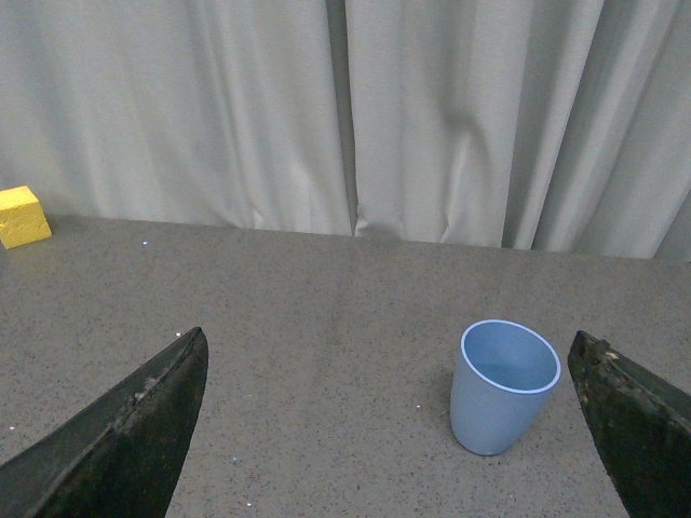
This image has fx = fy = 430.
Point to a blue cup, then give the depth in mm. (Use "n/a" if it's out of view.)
(x=502, y=390), 313 mm
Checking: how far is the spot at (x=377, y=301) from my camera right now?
The camera sees the spot at (x=377, y=301) at a depth of 558 mm.
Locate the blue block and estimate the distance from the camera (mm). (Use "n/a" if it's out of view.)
n/a
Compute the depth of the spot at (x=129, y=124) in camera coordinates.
The scene depth at the spot at (x=129, y=124) is 599 mm.
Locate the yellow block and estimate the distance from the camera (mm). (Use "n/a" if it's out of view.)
(x=22, y=216), 601 mm
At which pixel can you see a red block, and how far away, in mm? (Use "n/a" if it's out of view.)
n/a
